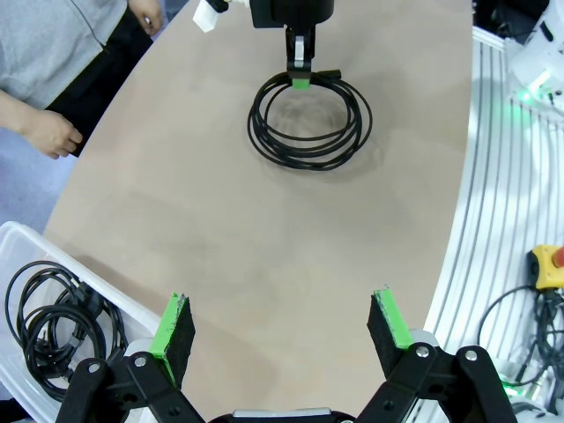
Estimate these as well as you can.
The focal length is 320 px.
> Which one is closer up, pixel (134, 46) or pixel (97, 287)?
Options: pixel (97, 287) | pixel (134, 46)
pixel (97, 287)
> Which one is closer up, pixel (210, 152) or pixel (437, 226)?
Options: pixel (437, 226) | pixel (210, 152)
pixel (437, 226)
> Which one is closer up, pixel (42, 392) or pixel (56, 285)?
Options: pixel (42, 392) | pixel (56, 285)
pixel (42, 392)
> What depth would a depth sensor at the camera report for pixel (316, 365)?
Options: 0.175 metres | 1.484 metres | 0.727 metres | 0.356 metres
0.356 metres
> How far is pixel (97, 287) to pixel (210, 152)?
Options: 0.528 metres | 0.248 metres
0.248 metres
